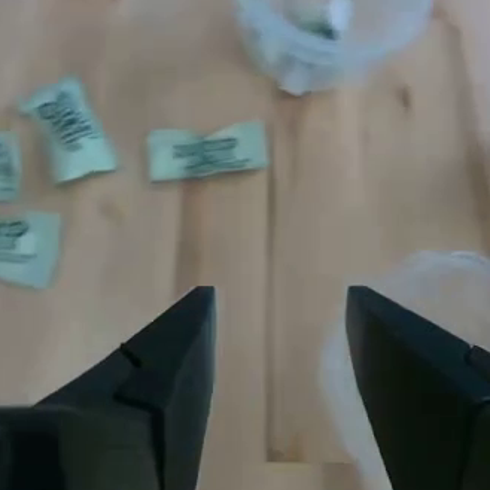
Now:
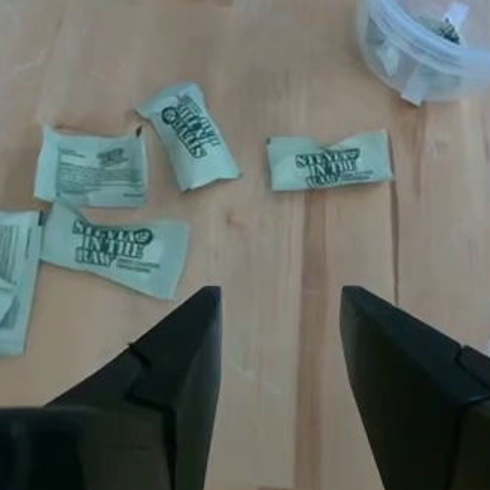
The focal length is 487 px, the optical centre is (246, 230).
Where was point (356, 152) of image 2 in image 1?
[233, 142]
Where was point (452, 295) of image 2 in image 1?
[323, 274]
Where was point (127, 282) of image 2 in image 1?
[0, 273]
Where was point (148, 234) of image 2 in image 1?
[21, 227]
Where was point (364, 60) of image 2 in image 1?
[246, 53]
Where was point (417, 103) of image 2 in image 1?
[297, 93]
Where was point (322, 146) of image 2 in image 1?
[199, 137]
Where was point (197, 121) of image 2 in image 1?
[72, 116]
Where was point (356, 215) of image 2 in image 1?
[233, 201]
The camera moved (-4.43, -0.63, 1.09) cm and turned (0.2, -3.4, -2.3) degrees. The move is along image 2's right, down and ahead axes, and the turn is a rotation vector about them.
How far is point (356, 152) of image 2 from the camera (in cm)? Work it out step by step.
Match in image 1: (233, 142)
Lens distortion: small
Without the rotation = (233, 142) rotated by (-0.2, 3.4, 2.3) degrees = (265, 144)
Shift in x = 265 - 356 = -91 px
Pixels from centre = 265 - 246 = 19 px
Depth = (focal length * move right - pixels from centre * move ahead) / shift = (487 * (-4.43) - 19 * 1.09) / (-91) = (-2157.41 - 20.71) / (-91) = -2178.12 / (-91) = 23.9 cm
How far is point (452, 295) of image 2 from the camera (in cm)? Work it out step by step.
Match in image 1: (323, 274)
Lens distortion: small
Without the rotation = (323, 274) rotated by (-0.2, 3.4, 2.3) degrees = (351, 280)
Shift in x = 351 - 452 = -101 px
Pixels from centre = 351 - 246 = 105 px
Depth = (focal length * move right - pixels from centre * move ahead) / shift = (487 * (-4.43) - 105 * 1.09) / (-101) = (-2157.41 - 114.45) / (-101) = -2271.86 / (-101) = 22.5 cm
